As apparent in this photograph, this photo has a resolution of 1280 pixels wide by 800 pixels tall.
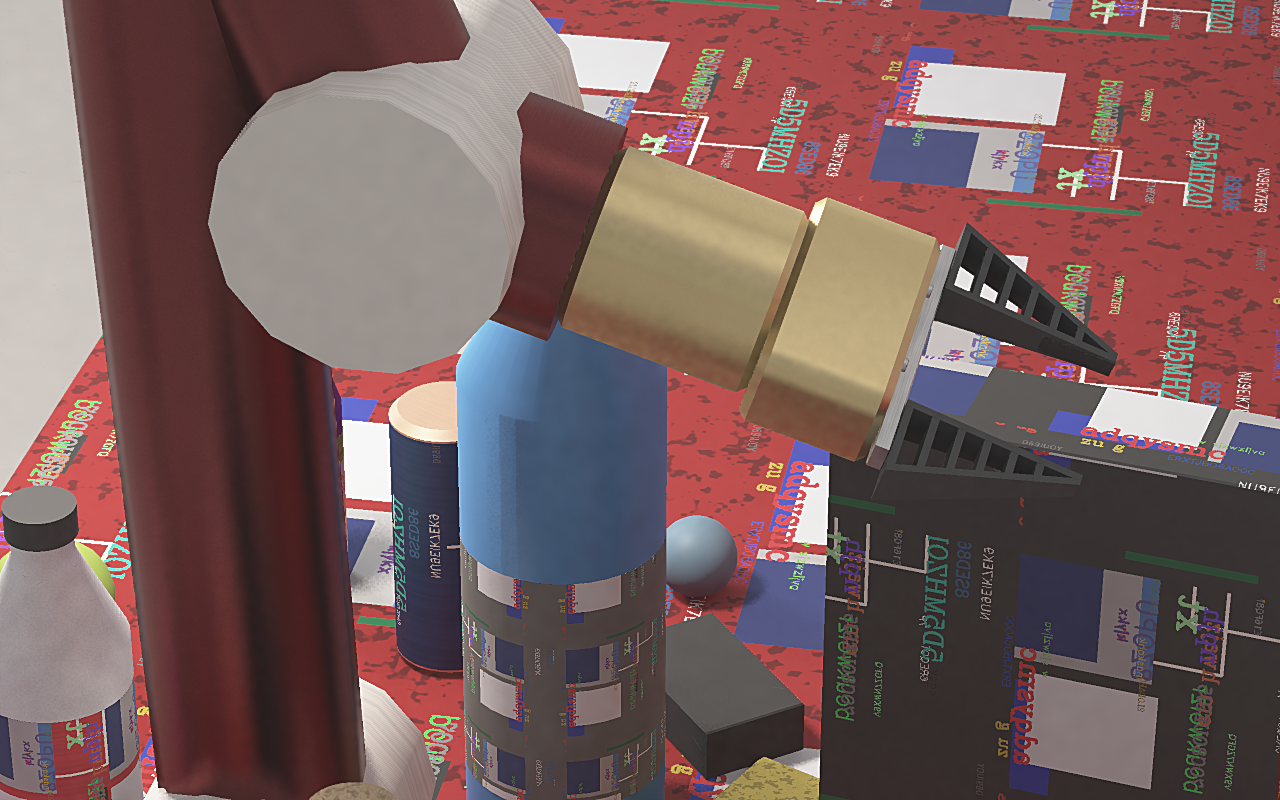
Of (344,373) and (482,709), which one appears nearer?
(482,709)

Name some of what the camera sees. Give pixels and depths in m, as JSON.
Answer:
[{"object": "ball", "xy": [699, 556], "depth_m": 1.824}, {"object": "bottle", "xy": [562, 567], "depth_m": 1.567}]

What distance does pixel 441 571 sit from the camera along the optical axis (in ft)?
5.762

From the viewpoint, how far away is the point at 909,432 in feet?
4.321

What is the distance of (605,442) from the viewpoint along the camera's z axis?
1.541m

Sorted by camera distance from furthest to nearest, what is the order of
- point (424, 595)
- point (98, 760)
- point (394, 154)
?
point (424, 595) → point (98, 760) → point (394, 154)

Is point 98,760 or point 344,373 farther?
point 344,373

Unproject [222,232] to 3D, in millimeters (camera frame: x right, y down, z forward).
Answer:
(-143, -57, 1293)

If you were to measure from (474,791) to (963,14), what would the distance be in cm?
94.9

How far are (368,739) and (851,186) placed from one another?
2.692 ft

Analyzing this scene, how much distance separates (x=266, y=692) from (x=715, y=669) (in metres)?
0.374

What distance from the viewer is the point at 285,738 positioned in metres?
1.428

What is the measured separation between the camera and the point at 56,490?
1532mm

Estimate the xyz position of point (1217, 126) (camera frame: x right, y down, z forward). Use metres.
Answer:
(0.353, -0.167, 2.311)

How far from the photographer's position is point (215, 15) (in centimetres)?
128.4

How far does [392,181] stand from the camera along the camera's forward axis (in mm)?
1270

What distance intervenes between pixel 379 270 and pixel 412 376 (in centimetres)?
75.2

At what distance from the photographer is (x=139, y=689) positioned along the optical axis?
1.778 meters
